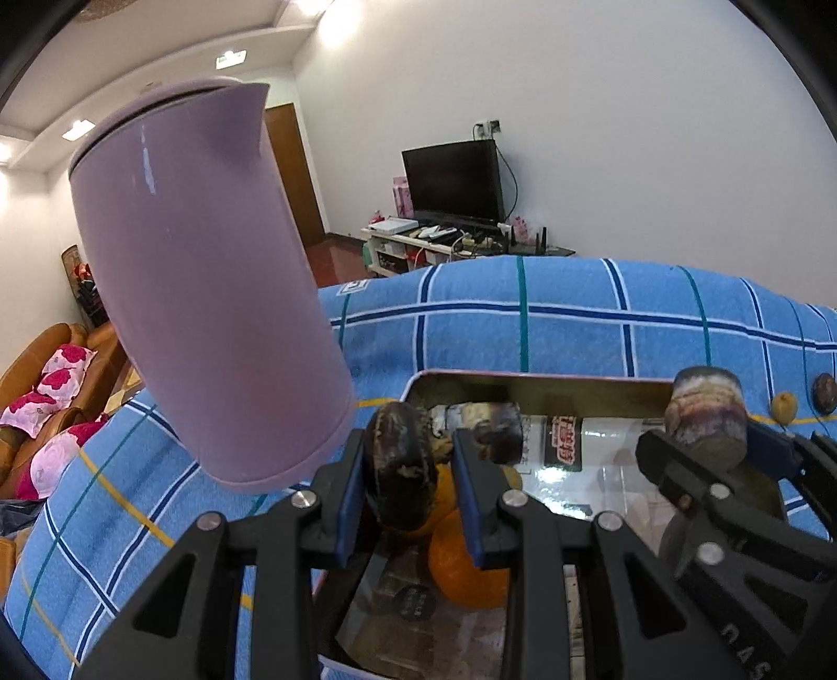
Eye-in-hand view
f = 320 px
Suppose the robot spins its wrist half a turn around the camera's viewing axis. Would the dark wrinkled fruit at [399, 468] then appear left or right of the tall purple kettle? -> left
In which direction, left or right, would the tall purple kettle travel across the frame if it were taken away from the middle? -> left
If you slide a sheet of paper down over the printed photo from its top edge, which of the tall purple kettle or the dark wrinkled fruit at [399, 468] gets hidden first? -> the tall purple kettle
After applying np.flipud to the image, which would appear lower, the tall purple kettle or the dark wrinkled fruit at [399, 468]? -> the tall purple kettle
